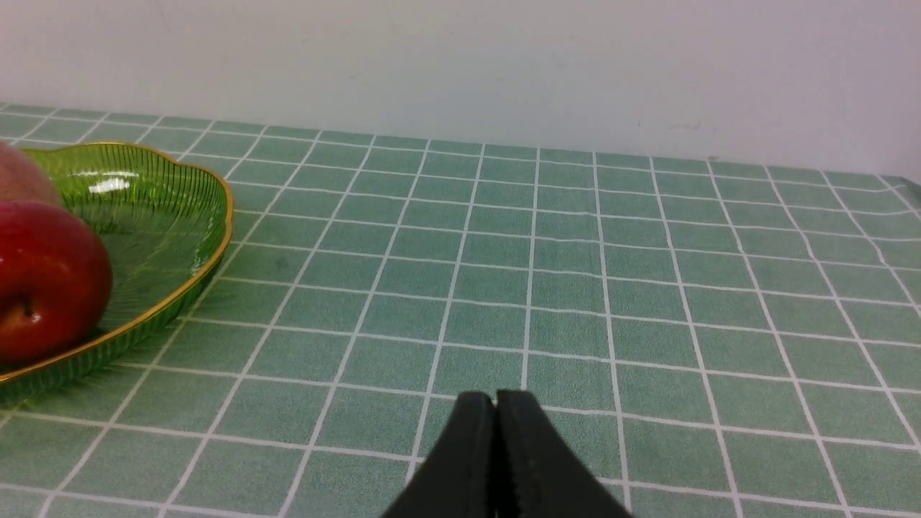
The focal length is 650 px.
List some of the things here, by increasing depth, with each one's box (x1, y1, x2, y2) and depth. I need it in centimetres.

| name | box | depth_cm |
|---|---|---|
| red apple | [0, 200, 113, 365] | 30.4 |
| red apple | [0, 142, 63, 206] | 35.6 |
| green bowl | [0, 142, 233, 406] | 44.0 |

